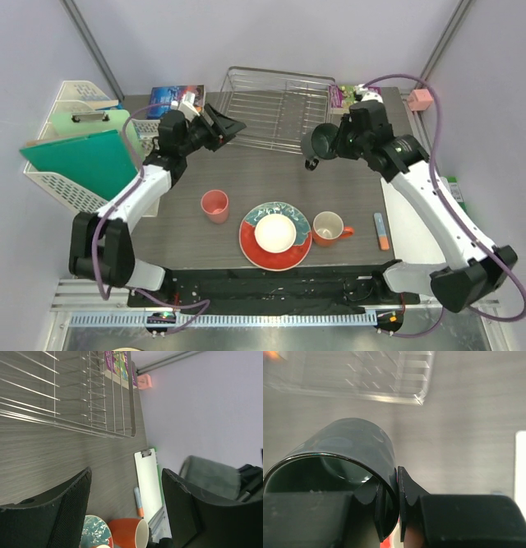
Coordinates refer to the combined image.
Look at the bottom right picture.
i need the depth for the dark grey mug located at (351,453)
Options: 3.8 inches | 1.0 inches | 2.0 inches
3.8 inches
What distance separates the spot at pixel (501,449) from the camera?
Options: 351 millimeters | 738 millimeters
351 millimeters
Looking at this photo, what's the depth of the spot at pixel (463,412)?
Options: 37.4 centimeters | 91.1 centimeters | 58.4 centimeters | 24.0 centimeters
37.4 centimeters
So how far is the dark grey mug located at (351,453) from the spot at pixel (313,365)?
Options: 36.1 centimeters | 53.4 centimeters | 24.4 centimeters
53.4 centimeters
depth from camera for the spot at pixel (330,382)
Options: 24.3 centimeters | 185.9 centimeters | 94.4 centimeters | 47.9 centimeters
47.9 centimeters
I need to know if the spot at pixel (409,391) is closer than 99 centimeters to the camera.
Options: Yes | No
Yes
